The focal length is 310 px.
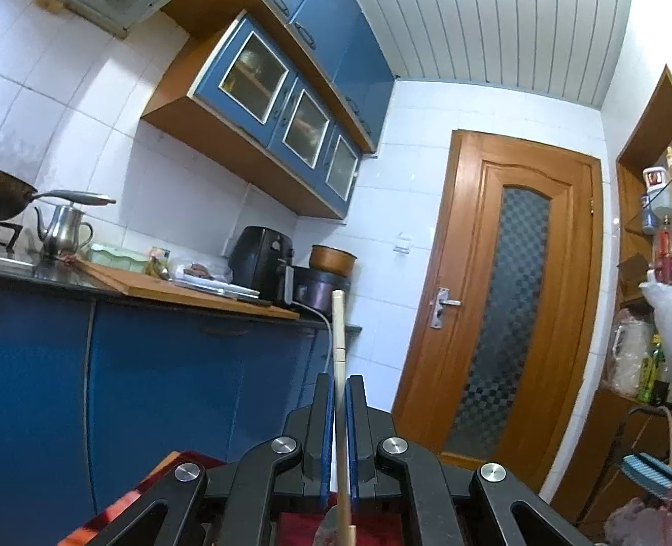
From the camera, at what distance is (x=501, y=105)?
4.759 feet

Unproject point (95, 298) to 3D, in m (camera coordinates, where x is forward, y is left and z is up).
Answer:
(0.434, 0.426, -0.034)

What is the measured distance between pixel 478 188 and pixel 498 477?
60.11 inches

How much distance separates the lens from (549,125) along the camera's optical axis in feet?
4.32

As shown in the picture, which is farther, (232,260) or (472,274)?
(472,274)

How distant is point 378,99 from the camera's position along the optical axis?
1.58 meters

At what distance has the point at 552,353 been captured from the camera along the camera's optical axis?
112.5 cm

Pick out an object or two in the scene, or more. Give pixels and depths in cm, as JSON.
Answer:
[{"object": "pale wooden chopstick", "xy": [338, 330], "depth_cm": 14.0}]

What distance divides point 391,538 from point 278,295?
3.166 ft

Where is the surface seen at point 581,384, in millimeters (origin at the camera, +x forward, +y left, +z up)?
(1033, -1123, -477)

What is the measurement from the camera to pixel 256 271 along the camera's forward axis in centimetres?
112.3

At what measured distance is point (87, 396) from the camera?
1.377 feet

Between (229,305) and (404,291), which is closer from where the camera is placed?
(229,305)

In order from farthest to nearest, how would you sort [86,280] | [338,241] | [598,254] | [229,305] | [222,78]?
[338,241]
[598,254]
[222,78]
[229,305]
[86,280]

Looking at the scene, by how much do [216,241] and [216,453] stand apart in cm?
86.7

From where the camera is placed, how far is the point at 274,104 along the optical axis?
1.01 m

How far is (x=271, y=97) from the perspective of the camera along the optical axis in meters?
1.00

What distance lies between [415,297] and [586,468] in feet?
3.68
